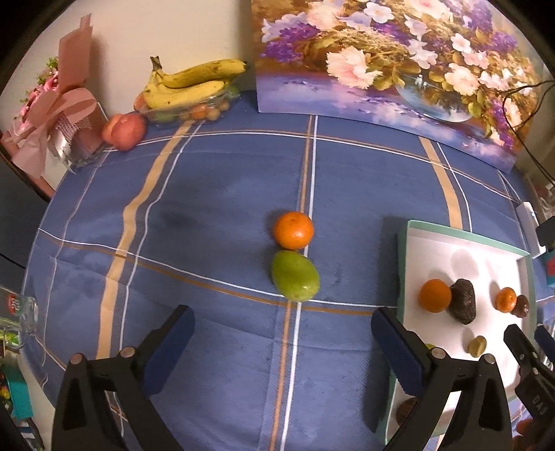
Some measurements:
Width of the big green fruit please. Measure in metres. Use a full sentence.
The span of the big green fruit from edge to edge is 0.049 meters.
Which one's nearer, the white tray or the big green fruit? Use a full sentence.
Comparing the white tray and the big green fruit, the smaller distance from the camera belongs to the big green fruit.
